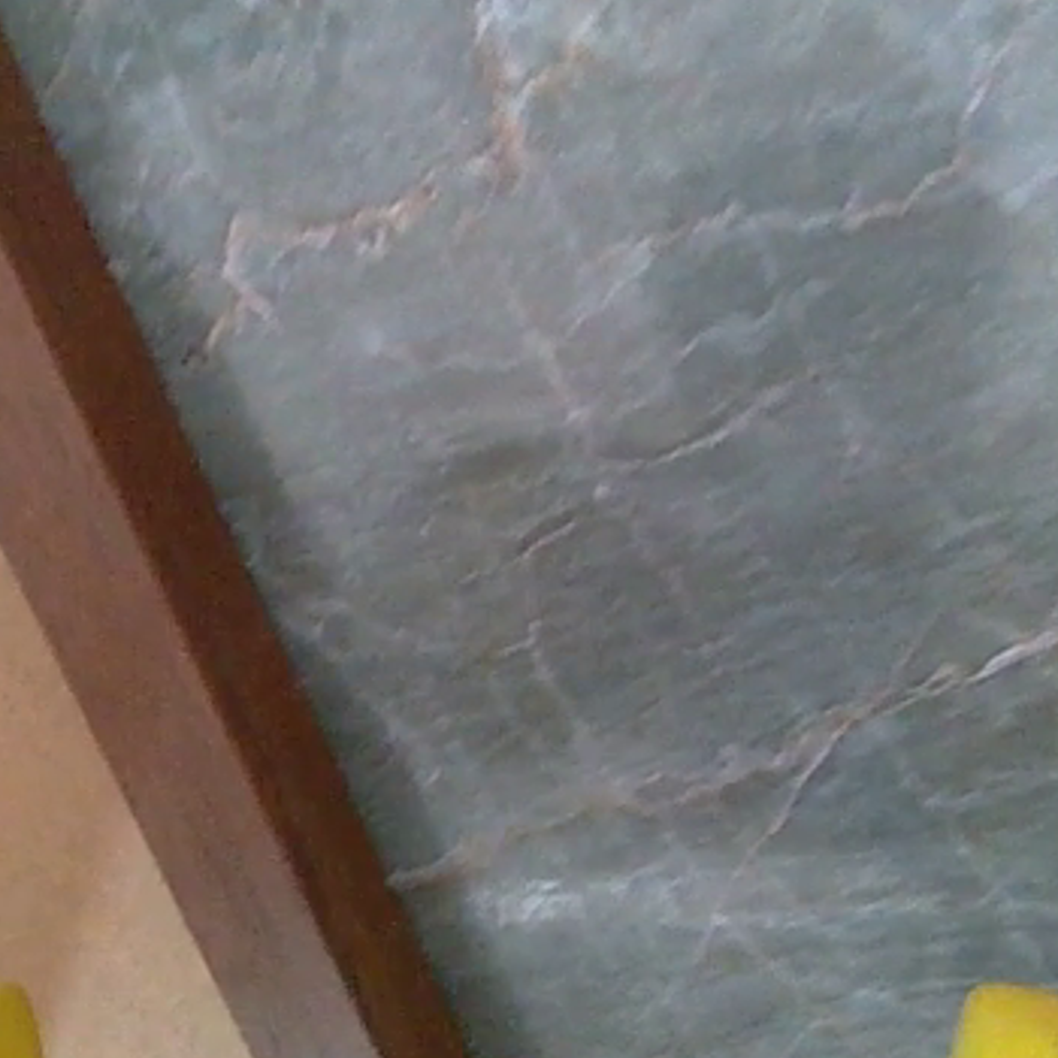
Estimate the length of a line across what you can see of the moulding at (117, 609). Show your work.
True span ≈ 2.1 cm
Edges: (49, 642), (237, 552)
Span in the image = √((237 - 49)² + (642 - 552)²) = 208 px
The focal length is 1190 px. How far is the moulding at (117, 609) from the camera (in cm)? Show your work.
Depth = focal length · true span / span in the image = 1190 · 2.1 / 208 = 12.0 cm
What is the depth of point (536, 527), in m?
0.12
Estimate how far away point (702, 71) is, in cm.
10.3
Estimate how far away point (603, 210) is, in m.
0.11
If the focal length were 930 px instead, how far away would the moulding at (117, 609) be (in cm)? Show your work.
Depth = focal length · true span / span in the image = 930 · 2.1 / 208 = 9.4 cm
